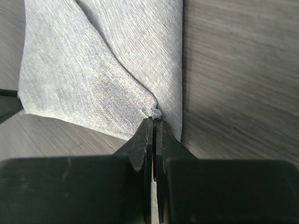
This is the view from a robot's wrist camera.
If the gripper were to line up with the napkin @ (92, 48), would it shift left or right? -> For the napkin @ (92, 48), it's left.
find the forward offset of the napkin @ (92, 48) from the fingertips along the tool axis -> I'd say 69 mm.
